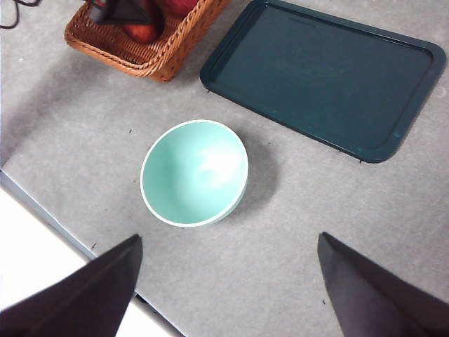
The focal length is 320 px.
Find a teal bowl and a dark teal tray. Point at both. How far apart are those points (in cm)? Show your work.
Teal bowl: pixel (193, 173), depth ≈ 38.5 cm
Dark teal tray: pixel (348, 83), depth ≈ 37.8 cm
Difference in the image plane ≈ 21.4 cm
Depth difference = 38.5 - 37.8 = 0.7 cm
Straight-line distance = sqrt(difference in the image plane^2 + depth difference^2) = sqrt(21.4^2 + 0.7^2) = 21.4 cm
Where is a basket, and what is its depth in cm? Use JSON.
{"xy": [158, 60], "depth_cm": 39.4}
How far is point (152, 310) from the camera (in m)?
0.35
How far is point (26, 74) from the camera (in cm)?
55.1
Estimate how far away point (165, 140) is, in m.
0.36
